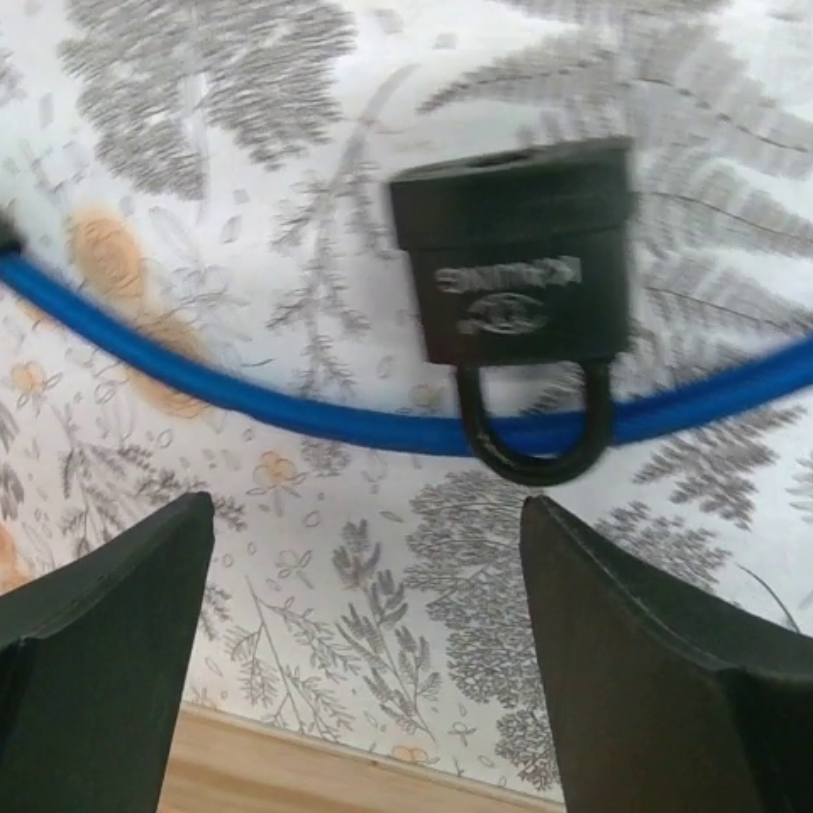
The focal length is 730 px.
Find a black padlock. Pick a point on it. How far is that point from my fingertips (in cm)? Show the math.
Where the fingertips would meet: pixel (366, 506), depth ~ 14.9 cm
Black padlock: pixel (510, 219), depth ~ 16.1 cm
Forward = object depth - fingertip depth = 16.1 - 14.9 = 1.2 cm
Right of the fingertips ~ 3.2 cm
Down from the fingertips ~ -6.2 cm
Straight-line distance = sqrt(forward**2 + right**2 + down**2) = sqrt(1.2**2 + 3.2**2 + (-6.2)**2) = 7.1 cm
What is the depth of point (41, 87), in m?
0.220
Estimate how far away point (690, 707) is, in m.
0.071
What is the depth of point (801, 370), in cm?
17.7
